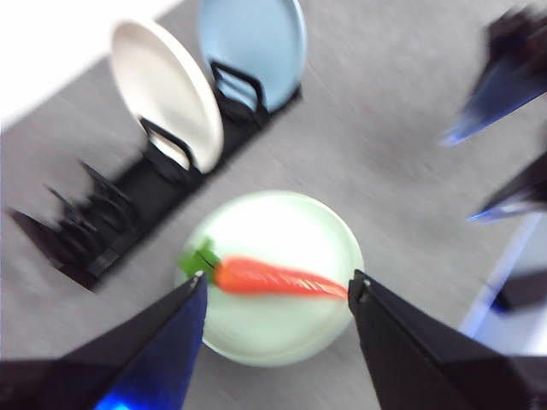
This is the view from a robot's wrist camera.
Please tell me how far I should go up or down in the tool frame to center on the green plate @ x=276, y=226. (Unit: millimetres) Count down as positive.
+122
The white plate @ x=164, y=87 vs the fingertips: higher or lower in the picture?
higher
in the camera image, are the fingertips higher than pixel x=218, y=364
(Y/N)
Y
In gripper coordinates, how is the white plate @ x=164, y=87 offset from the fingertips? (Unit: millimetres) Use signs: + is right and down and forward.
(-150, -38, +414)
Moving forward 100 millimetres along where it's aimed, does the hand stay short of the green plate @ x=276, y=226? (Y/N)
Y
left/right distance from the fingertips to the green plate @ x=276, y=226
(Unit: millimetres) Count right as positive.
-4
